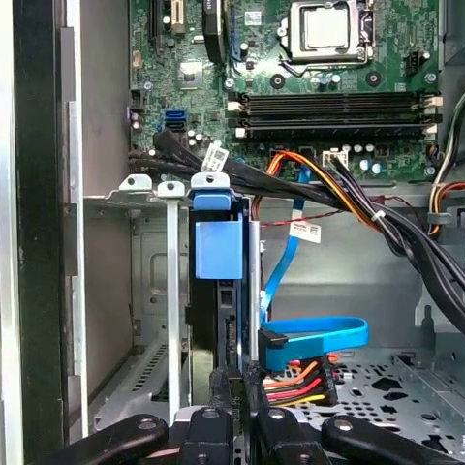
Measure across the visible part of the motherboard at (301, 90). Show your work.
Physical size: about 24.0 cm
Edges: (131, 90), (437, 90)
Size in pixels = 437 - 131 = 306 px
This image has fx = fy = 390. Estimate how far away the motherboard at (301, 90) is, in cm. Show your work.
Depth = focal length * physical size / size in pixels = 390 * 24.0 / 306 = 30.6 cm
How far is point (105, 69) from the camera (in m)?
0.260
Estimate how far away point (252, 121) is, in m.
0.299
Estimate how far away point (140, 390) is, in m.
0.227
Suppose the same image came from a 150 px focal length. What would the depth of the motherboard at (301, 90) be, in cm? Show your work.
Depth = focal length * physical size / size in pixels = 150 * 24.0 / 306 = 11.8 cm
